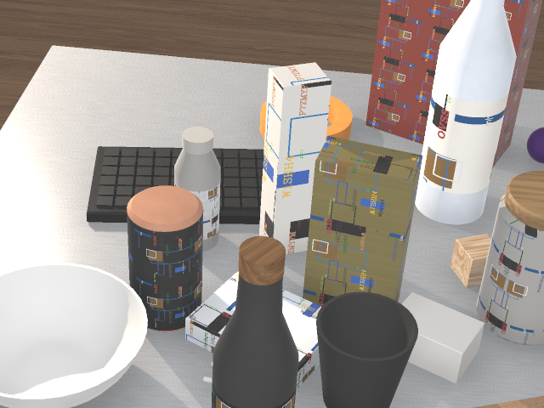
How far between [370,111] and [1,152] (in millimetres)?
438

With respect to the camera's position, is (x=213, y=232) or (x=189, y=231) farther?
(x=213, y=232)

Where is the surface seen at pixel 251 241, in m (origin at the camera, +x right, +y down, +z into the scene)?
(-0.014, 0.025, 0.654)

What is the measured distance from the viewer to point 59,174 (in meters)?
1.115

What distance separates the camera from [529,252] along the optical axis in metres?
0.866

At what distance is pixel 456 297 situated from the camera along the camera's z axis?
97.8 centimetres

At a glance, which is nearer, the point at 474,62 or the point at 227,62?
the point at 474,62

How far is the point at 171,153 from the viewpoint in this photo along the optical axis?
3.728ft

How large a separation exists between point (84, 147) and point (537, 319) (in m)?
0.551

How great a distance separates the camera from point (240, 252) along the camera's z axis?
644mm

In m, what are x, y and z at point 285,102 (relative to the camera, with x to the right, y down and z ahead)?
(0.012, -0.092, 0.911)

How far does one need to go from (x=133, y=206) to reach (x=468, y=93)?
1.156 ft

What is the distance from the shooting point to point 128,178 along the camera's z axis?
42.71 inches

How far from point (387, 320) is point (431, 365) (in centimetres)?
7.3

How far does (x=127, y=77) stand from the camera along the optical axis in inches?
51.36

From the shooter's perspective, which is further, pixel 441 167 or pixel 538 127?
pixel 538 127

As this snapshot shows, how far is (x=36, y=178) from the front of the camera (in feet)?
3.631
